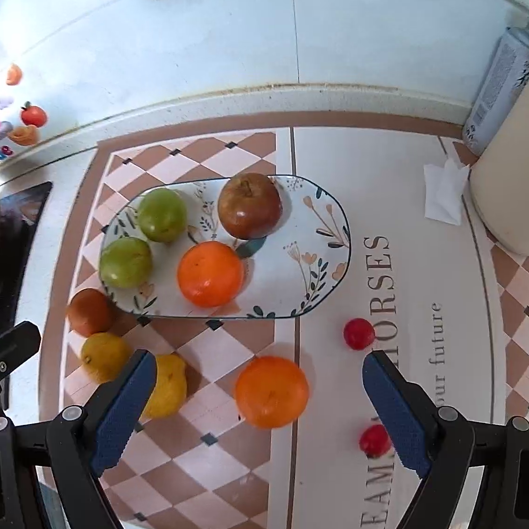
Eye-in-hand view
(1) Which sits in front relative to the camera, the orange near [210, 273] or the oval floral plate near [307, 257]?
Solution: The orange.
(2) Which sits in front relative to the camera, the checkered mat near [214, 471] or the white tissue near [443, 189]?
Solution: The checkered mat.
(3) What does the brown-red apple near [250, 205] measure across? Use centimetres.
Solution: 6.0 cm.
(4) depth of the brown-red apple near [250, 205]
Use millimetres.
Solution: 257 mm.
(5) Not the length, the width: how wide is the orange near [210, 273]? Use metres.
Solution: 0.061 m.
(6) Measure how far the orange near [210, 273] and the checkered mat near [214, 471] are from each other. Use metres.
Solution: 0.198 m.
